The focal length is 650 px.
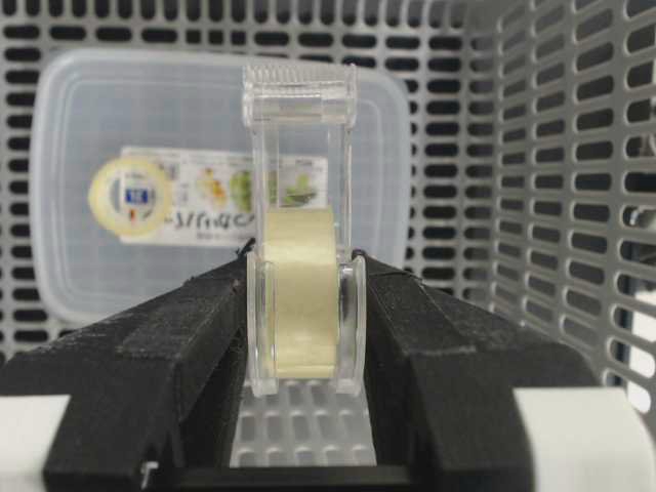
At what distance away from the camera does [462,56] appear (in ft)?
1.485

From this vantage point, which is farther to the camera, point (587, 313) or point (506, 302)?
point (506, 302)

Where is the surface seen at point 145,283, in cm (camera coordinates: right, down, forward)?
(-9.7, 2.4, 36.9)

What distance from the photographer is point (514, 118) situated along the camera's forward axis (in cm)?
42.8

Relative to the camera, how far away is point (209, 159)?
364 mm

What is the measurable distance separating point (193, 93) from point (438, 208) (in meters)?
0.195

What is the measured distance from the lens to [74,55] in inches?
13.89

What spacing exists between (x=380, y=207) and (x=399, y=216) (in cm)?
1.2

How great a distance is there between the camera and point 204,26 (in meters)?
0.432

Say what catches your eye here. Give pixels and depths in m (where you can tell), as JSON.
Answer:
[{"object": "clear plastic tape dispenser", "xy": [301, 123]}, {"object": "white strip label", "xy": [196, 196], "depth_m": 0.365}]

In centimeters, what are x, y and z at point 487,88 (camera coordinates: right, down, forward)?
(11.8, -10.5, 44.9)

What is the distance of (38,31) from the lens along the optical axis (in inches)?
17.02

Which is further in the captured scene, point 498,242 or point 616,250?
point 498,242

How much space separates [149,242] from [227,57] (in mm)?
112

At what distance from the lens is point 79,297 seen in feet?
1.203

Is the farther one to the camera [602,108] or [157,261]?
[157,261]

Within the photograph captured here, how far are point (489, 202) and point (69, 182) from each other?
272mm

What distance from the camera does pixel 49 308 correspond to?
365 mm
